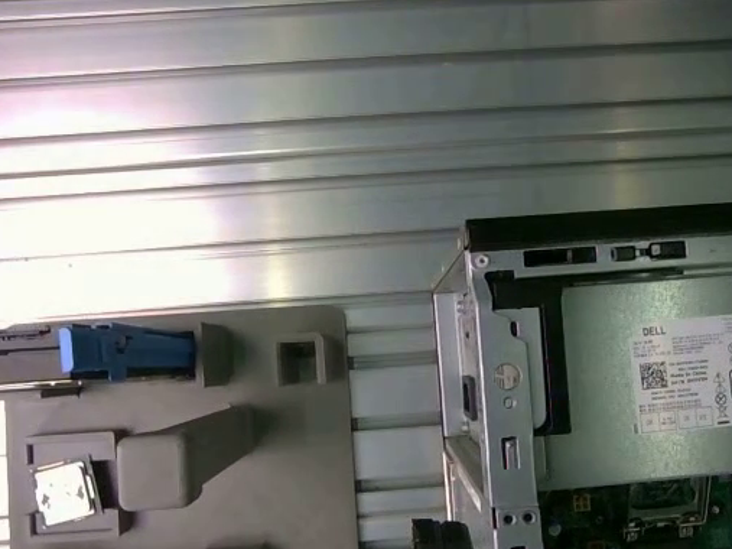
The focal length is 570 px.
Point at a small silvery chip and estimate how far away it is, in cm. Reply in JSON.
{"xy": [61, 493], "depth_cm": 34.4}
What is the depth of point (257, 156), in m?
0.38
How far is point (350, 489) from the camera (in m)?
0.36
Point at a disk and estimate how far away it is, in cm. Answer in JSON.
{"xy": [126, 351], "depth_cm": 24.6}
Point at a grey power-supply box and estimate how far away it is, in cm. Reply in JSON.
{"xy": [711, 376], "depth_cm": 21.7}
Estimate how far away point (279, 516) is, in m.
0.36
